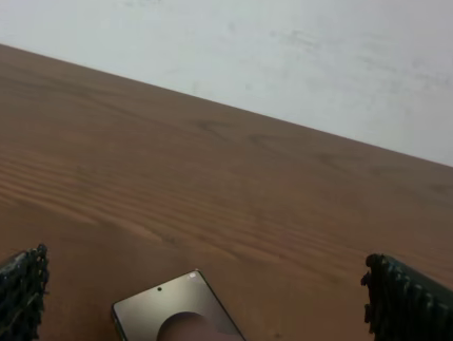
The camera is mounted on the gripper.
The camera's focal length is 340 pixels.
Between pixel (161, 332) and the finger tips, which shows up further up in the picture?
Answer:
the finger tips
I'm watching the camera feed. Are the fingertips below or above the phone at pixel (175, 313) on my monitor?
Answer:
above
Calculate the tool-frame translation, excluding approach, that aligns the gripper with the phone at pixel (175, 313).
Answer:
left: 2.8 centimetres, down: 14.4 centimetres
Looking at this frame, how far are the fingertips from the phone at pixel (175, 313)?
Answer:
17.9 centimetres
